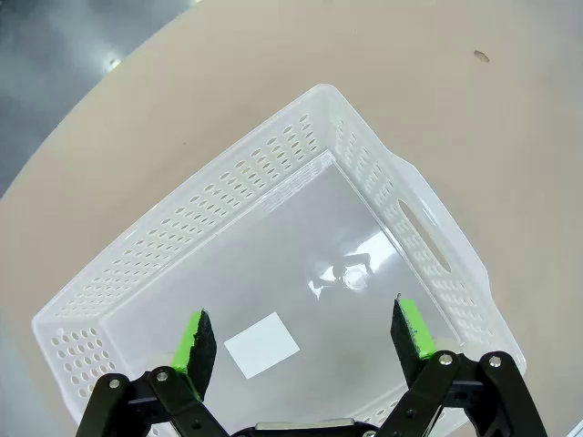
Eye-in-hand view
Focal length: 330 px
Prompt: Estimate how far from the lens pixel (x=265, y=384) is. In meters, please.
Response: 0.240

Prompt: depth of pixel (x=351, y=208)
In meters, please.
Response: 0.246

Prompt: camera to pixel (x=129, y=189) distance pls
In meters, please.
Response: 0.275

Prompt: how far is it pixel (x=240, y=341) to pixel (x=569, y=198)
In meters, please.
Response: 0.312

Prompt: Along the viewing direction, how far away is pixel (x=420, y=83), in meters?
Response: 0.248

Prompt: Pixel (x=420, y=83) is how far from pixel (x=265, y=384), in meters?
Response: 0.278

